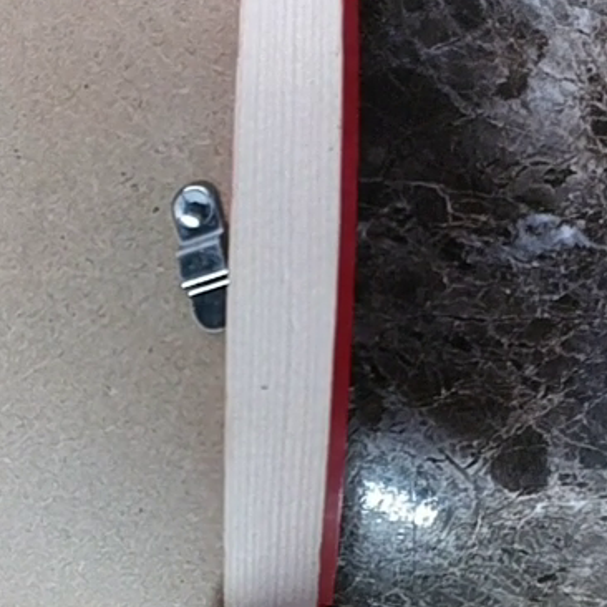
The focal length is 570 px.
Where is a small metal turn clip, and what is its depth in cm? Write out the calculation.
Pixel: (198, 216)
Opposite edges: (194, 182), (212, 331)
Apparent size = √((212 − 194)² + (331 − 182)²) = 150 px
Real size ≈ 3.0 cm
Depth = focal length × real size / apparent size = 570 × 3.0 / 150 = 11.4 cm
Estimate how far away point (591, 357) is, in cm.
11.7
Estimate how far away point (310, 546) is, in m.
0.078
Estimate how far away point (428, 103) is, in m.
0.113
